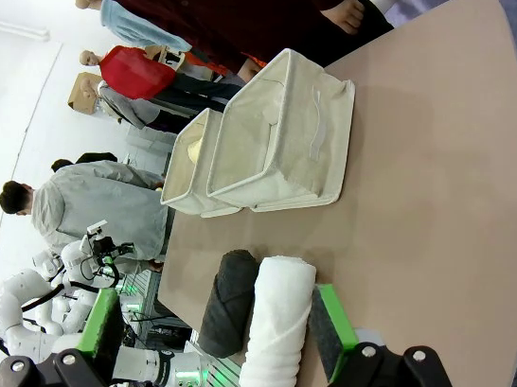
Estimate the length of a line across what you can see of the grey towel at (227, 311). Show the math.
Actual size ~ 21.4 cm
Endpoints: (216, 357), (243, 249)
Size in pixels = sqrt((243 - 216)**2 + (357 - 249)**2) = 111 px
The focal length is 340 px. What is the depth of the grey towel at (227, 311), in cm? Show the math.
Distance from the camera = focal length * actual size / size in pixels = 340 * 21.4 / 111 = 65.5 cm
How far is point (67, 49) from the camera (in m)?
4.43
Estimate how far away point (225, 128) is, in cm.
73.5
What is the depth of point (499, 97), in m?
0.28
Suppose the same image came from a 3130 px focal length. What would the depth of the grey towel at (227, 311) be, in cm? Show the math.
Distance from the camera = focal length * actual size / size in pixels = 3130 * 21.4 / 111 = 603.4 cm
